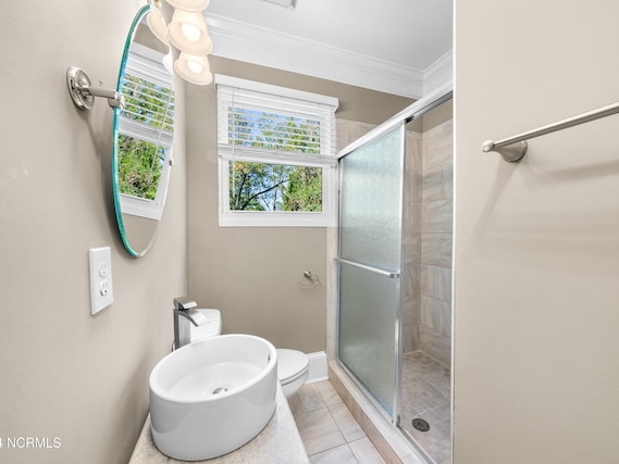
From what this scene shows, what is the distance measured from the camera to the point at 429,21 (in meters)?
1.64

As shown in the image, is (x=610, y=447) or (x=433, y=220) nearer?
(x=610, y=447)

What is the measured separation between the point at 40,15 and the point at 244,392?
2.59 feet

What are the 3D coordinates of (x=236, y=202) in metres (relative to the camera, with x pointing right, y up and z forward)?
(-0.50, 0.20, 1.75)

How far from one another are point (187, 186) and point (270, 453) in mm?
1485

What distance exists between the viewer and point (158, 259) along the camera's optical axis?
964mm

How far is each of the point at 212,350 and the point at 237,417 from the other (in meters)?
0.35

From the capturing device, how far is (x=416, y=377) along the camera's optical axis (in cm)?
193

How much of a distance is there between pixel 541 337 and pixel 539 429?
23 cm

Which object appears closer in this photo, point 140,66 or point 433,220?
point 140,66

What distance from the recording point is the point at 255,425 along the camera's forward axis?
2.10 ft

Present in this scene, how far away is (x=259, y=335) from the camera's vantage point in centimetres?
177

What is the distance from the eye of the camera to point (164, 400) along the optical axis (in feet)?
1.89

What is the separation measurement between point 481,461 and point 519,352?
0.38 m

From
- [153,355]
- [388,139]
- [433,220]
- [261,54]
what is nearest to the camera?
[153,355]

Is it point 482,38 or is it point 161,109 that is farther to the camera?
point 161,109

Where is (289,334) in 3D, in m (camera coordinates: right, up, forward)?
(-0.14, -0.75, 1.85)

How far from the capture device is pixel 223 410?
0.58m

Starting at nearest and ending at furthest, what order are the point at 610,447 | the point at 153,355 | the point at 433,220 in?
the point at 610,447
the point at 153,355
the point at 433,220

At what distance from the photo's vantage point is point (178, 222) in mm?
1387

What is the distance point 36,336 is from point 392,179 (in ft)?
4.58

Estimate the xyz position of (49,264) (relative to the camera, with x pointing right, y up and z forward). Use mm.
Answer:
(-403, -51, 392)

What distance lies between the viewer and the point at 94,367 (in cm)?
50
